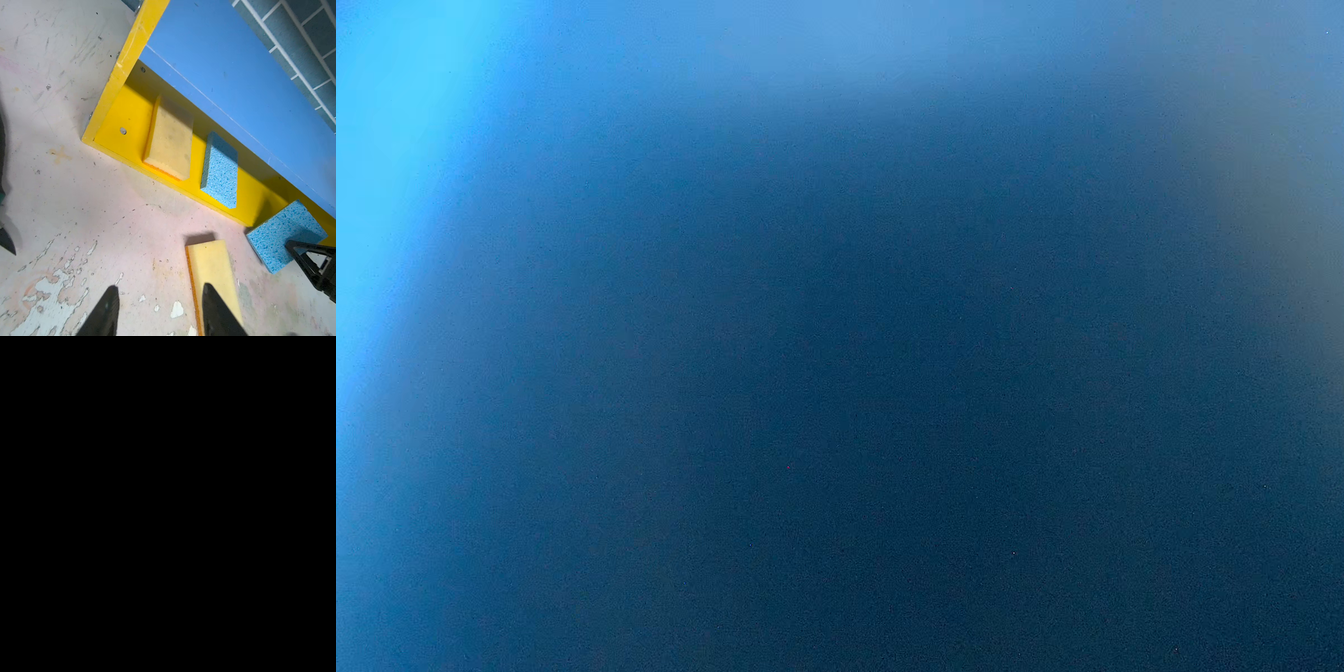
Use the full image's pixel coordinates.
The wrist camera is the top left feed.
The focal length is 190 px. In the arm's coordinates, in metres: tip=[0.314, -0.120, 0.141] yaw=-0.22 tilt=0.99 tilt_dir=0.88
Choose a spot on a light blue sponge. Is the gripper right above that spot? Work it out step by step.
Light blue sponge: at (219, 172)
Spot straight below the gripper: (83, 278)
Gap right in the image ≈ 0.201 m
Gap up in the image ≈ 0.150 m
Image right, in the arm's axes = (cos(yaw), sin(yaw)) = (cos(-0.22), sin(-0.22)) = (0.976, -0.218)
Image up, in the arm's axes = (-sin(yaw), cos(yaw)) = (0.218, 0.976)
Move = gap right × image right + gap up × image up = 0.201 × (0.976, -0.218) + 0.150 × (0.218, 0.976) = (0.229, 0.103) m
Target = tip + move = (0.314, -0.120) + (0.229, 0.103) = (0.543, -0.017) m
Distance to move = √(0.229² + 0.103²) = 0.251 m
Lined up (within 0.02 m)? 0.251 ≥ 0.02, so no
